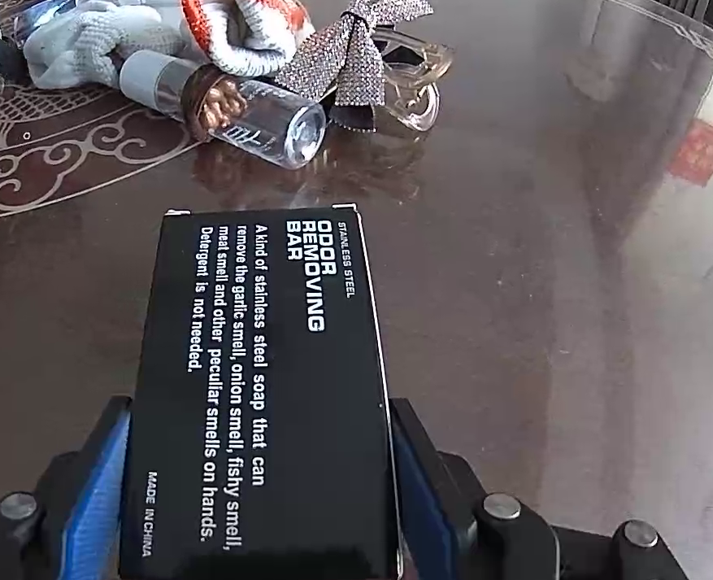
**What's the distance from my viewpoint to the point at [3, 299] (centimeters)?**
14.4 cm

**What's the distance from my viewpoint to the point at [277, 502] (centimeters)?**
9.4 cm

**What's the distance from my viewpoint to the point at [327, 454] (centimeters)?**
10.1 cm

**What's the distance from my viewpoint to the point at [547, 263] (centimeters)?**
17.9 cm

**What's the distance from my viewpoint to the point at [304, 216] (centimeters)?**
13.9 cm

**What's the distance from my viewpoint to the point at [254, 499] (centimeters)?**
9.3 cm

